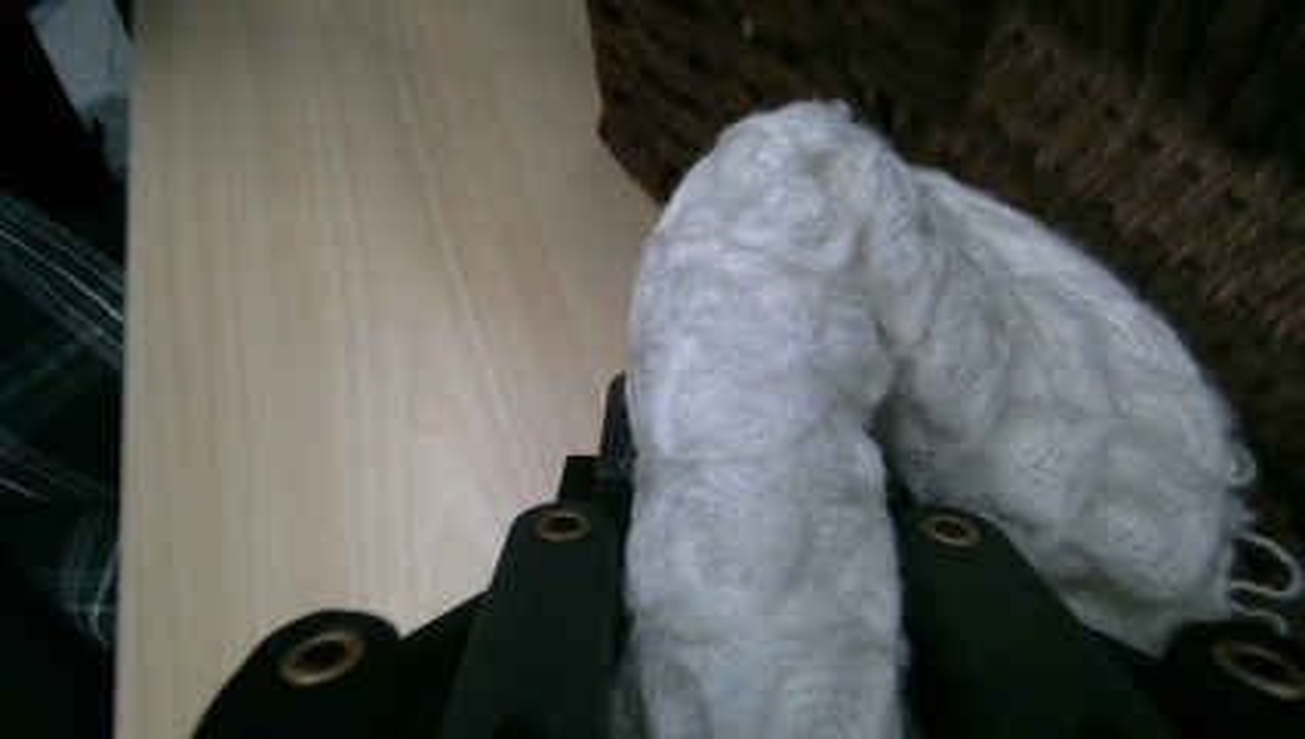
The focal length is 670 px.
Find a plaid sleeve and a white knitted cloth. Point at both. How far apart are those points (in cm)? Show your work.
Plaid sleeve: pixel (60, 284), depth ≈ 19.9 cm
White knitted cloth: pixel (857, 300), depth ≈ 7.4 cm
Gap across the image ≈ 20.1 cm
Depth gap = 19.9 - 7.4 = 12.5 cm
Straight-line distance = √(gap across the image² + depth gap²) = √(20.1² + 12.5²) = 23.7 cm
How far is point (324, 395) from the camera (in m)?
0.155
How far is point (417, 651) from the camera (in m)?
0.066
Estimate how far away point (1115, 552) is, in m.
0.076
